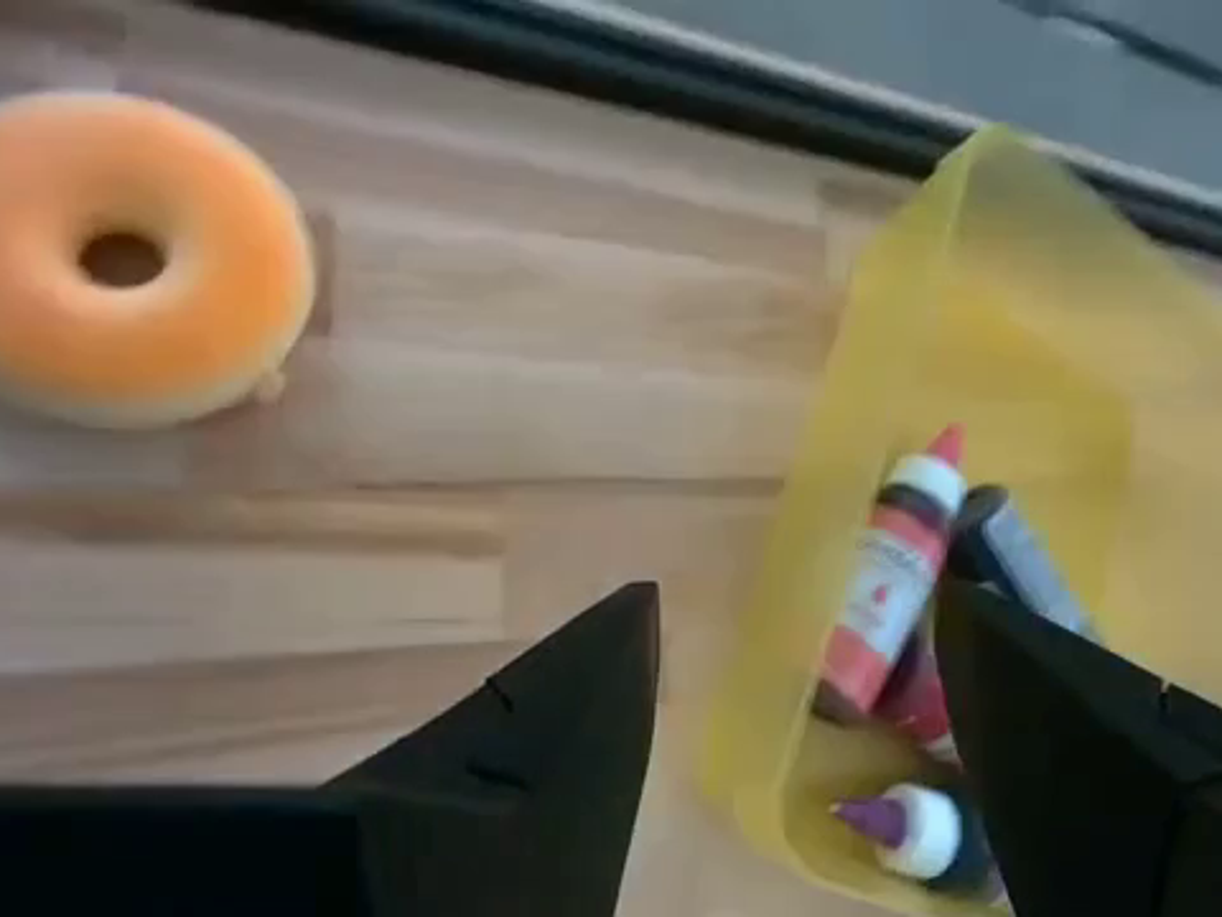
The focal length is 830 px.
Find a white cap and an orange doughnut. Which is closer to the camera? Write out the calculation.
White cap: pixel (922, 854), depth ≈ 26.3 cm
Orange doughnut: pixel (64, 169), depth ≈ 18.4 cm
Comparison: 18.4 < 26.3
Closer: orange doughnut
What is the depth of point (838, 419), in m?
0.29
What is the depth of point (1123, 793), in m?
0.07
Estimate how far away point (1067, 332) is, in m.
0.38
